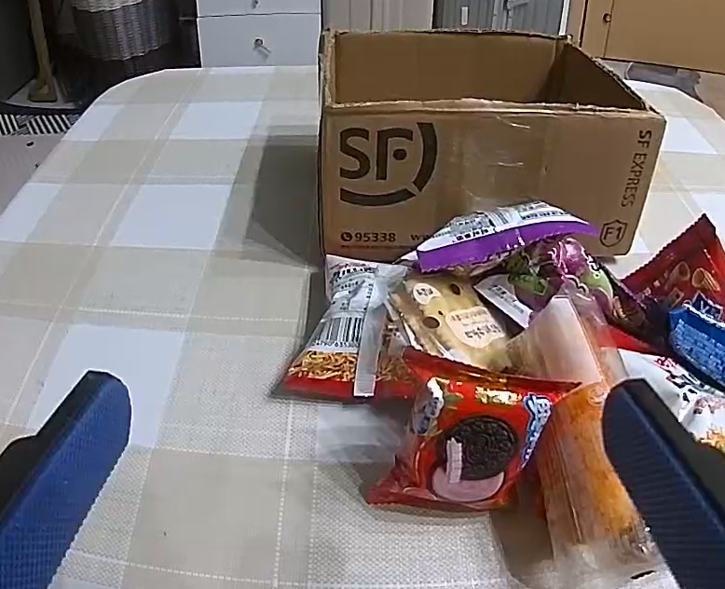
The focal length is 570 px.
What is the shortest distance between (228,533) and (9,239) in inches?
12.40

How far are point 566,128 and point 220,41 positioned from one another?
170.0 cm

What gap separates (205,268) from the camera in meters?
0.396

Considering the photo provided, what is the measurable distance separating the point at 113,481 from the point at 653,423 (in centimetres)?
26.5

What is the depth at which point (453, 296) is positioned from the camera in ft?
1.036

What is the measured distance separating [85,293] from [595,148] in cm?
36.0

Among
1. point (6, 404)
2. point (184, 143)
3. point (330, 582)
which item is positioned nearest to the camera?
point (330, 582)

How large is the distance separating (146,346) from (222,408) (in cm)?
7.0

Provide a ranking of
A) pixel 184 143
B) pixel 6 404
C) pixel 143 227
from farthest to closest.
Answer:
1. pixel 184 143
2. pixel 143 227
3. pixel 6 404

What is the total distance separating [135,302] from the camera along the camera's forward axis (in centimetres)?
36.9

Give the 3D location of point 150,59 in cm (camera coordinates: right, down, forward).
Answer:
(-76.2, -81.9, 181.5)

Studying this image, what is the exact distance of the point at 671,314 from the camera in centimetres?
28.3

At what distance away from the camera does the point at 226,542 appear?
0.829 ft

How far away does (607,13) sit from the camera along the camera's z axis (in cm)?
223.5

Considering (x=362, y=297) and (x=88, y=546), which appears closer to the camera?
(x=88, y=546)

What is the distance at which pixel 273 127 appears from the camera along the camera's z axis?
55.8 centimetres

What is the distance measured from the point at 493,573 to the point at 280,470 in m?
0.118

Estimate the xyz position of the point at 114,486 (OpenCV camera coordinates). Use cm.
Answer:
(-12.8, 10.4, 26.9)

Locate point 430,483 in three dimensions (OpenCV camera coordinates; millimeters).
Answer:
(30, 84, 244)

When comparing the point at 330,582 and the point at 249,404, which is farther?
the point at 249,404

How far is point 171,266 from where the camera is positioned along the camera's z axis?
39.7 centimetres

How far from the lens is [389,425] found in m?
0.309
